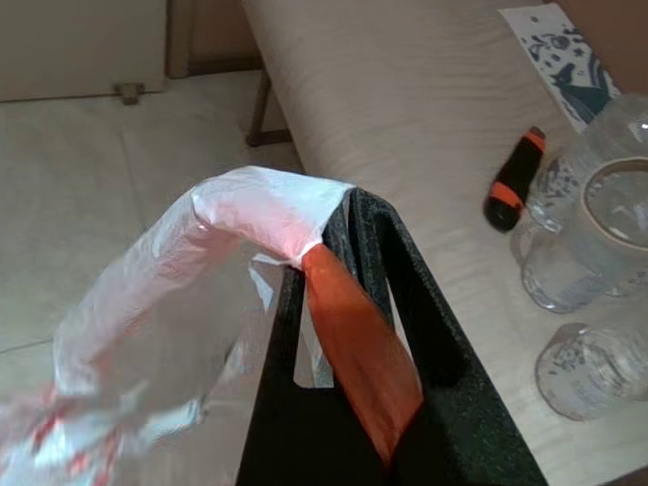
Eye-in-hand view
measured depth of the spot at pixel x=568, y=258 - 50.2 cm
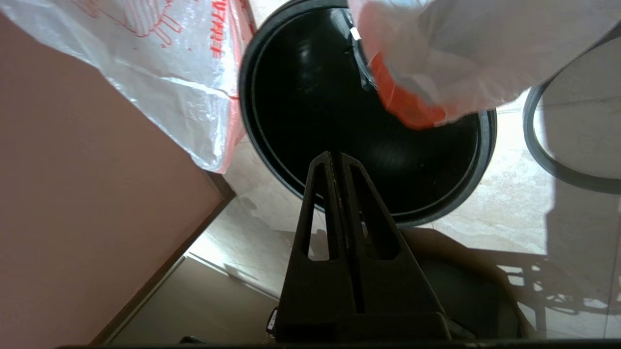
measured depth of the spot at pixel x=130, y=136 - 78.1 cm
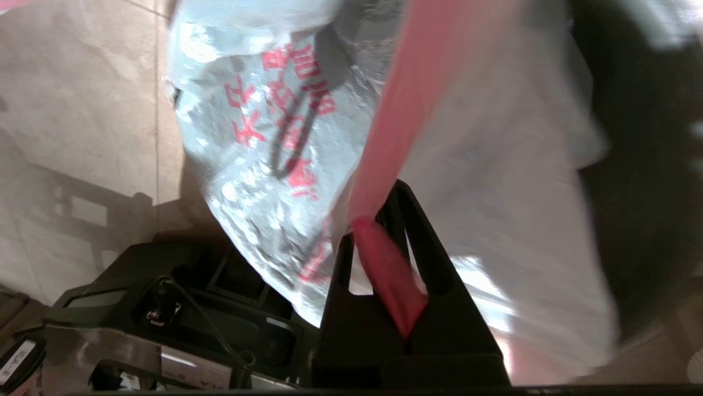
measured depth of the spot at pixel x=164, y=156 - 57.5 cm
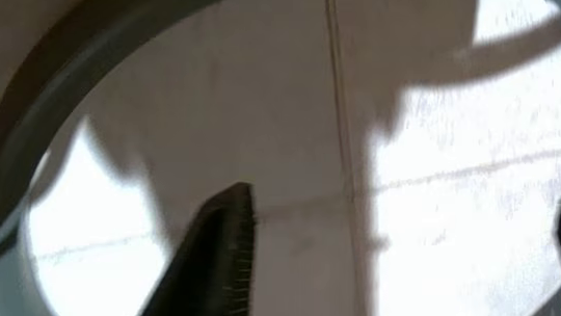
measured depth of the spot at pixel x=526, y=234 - 28.4 cm
